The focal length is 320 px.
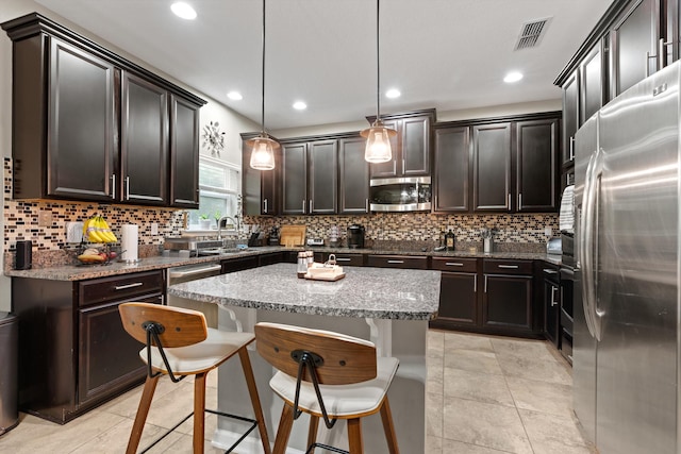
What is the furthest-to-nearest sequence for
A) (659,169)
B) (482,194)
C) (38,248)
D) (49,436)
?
1. (482,194)
2. (38,248)
3. (49,436)
4. (659,169)

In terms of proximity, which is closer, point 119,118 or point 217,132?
point 119,118

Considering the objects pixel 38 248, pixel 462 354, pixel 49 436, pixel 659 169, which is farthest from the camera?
pixel 462 354

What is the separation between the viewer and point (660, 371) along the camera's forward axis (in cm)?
121

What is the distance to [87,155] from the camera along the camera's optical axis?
2.40m

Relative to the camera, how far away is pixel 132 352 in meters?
2.35

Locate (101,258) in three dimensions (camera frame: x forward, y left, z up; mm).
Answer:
(2449, 1803, -241)

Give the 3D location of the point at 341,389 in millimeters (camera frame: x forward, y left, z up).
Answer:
(1143, -2, -573)

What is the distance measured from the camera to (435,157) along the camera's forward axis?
416 centimetres

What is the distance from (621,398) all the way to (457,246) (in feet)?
9.85

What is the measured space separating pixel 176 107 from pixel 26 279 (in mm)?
1874

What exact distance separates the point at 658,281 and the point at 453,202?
9.61ft

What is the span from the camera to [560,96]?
12.8ft

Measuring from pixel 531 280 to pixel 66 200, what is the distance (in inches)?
168

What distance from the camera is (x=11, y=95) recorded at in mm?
2236

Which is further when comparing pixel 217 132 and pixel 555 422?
pixel 217 132

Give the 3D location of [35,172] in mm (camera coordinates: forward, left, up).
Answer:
(2174, 2042, 364)

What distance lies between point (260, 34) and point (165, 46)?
917 mm

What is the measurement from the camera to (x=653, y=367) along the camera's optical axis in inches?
48.7

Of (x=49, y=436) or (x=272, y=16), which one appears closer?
(x=49, y=436)

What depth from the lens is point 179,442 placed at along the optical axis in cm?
182

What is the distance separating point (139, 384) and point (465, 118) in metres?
4.58

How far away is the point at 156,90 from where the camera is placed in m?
2.94
